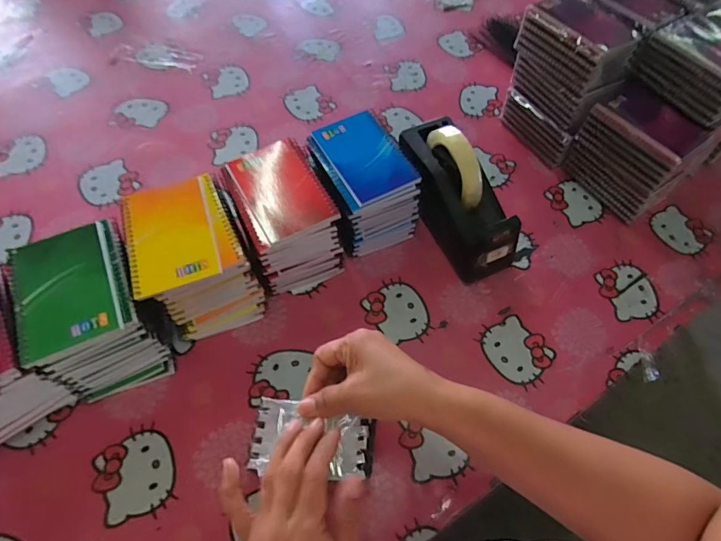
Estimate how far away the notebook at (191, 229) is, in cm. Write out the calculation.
Endpoints: (130, 279), (239, 243)
Physical size ≈ 12.0 cm
Size in pixels = √((239 − 130)² + (279 − 243)²) = 115 px
Focal length ≈ 430 px
Distance = focal length × physical size / size in pixels = 430 × 12.0 / 115 = 44.9 cm
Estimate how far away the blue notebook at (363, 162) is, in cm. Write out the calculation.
Endpoints: (337, 121), (386, 196)
Physical size ≈ 10.8 cm
Size in pixels = √((386 − 337)² + (196 − 121)²) = 90 px
Distance = focal length × physical size / size in pixels = 430 × 10.8 / 90 = 51.6 cm
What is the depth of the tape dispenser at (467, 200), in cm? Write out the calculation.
Endpoints: (411, 127), (502, 269)
Physical size ≈ 21.5 cm
Size in pixels = √((502 − 411)² + (269 − 127)²) = 169 px
Distance = focal length × physical size / size in pixels = 430 × 21.5 / 169 = 54.7 cm
